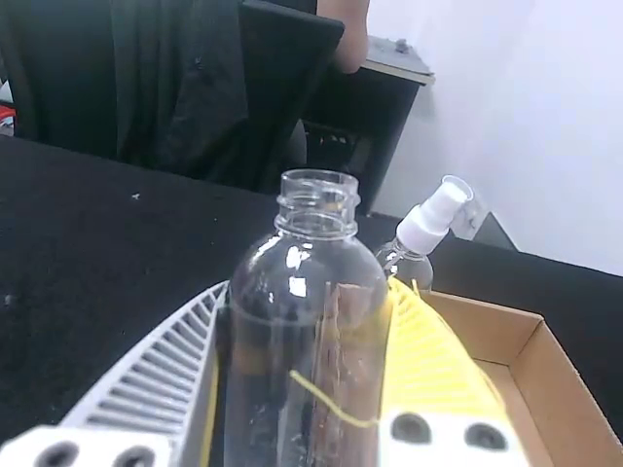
Depth estimate for the point at (228, 216), please. (Unit: cm)
Around 48.2 cm
If I'm looking through this camera, how far away is the point at (44, 204)? (Unit: cm)
Around 42.3 cm
Is the point at (87, 230) farther from the camera than the point at (426, 343)?
Yes
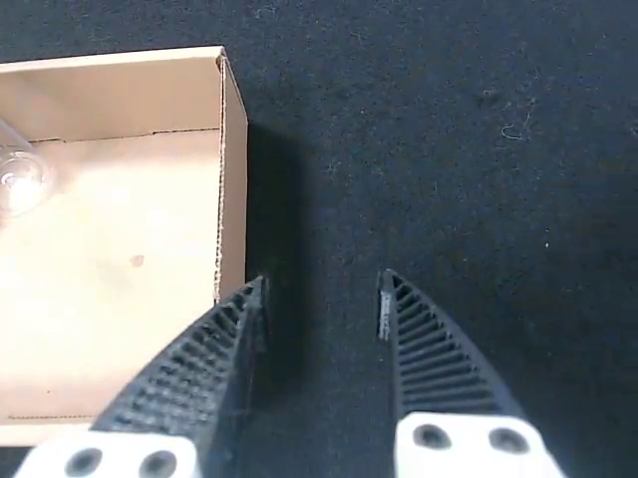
Depth estimate for the point at (615, 248), please. (Unit: cm)
Around 19.0 cm
If I'm looking through this camera, how far away is the point at (580, 17)? (Unit: cm)
Around 23.4 cm
Is the point at (111, 86) farther from the camera than the point at (436, 17)?
No
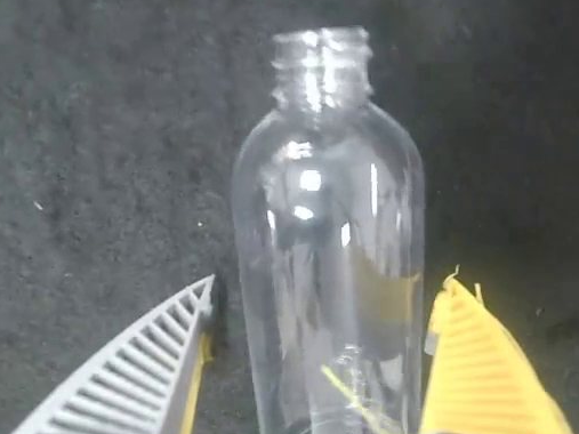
Depth estimate for the point at (457, 311), please. (Unit: cm)
Around 11.7 cm
If I'm looking through this camera, how far away is the point at (565, 298)? (Unit: cm)
Around 14.1 cm
Is the point at (506, 418) farther from the camera than the point at (282, 35)?
No
